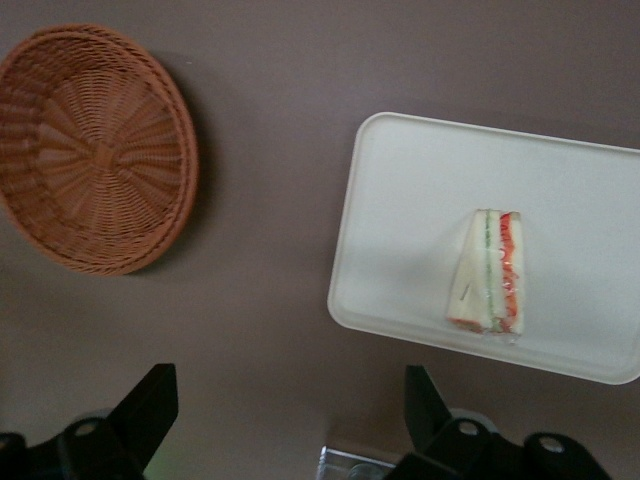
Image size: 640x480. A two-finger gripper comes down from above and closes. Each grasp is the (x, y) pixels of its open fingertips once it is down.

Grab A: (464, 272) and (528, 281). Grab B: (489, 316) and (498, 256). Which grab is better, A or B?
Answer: A

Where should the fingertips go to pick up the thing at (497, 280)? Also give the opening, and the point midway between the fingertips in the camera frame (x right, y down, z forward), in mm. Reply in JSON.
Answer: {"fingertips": [[461, 282], [526, 292]], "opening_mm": 73, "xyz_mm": [199, 49, 450]}

